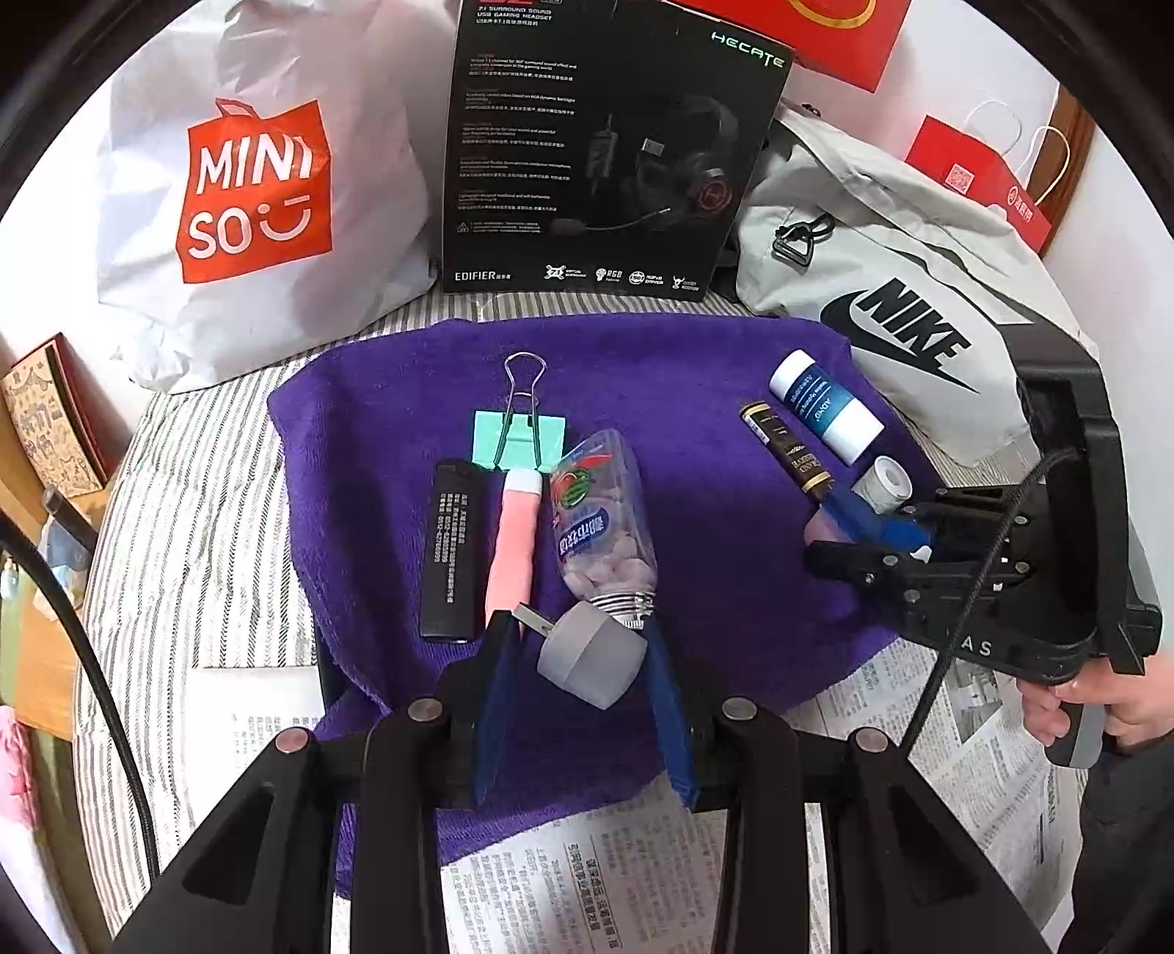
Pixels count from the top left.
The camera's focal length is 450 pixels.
Query: If the photo is revealed on screen with an upward wipe, which of the grey plug adapter or the green binder clip shows up first?
Result: The grey plug adapter
Query: Which of the green binder clip or the grey plug adapter would a wiper moving downward from the image's top border reach sooner?
Result: The green binder clip
